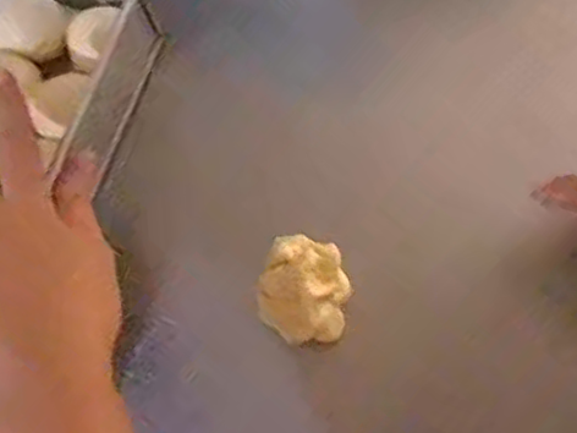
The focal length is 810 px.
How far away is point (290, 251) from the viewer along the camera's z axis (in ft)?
1.336

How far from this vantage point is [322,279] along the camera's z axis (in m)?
0.406

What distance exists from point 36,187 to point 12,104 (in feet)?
0.147

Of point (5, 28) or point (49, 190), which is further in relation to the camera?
point (5, 28)

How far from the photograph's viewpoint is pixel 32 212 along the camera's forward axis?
1.220ft

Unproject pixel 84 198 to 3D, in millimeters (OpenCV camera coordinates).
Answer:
(-97, -8, 389)

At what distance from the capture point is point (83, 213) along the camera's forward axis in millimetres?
383

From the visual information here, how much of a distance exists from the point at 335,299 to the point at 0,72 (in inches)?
7.79

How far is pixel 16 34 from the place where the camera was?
454 millimetres

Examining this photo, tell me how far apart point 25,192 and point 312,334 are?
153 millimetres

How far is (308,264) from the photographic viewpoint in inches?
15.86

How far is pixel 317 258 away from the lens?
0.403 meters

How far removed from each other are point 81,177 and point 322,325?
0.138 m

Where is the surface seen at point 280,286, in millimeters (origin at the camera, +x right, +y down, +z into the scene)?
(-4, 35, 408)

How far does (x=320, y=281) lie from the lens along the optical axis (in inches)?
15.96

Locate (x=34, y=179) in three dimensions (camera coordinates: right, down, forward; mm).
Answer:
(-118, -17, 380)

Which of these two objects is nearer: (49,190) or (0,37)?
(49,190)

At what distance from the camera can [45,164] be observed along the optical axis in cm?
38.6

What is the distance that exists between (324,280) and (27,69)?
0.204m
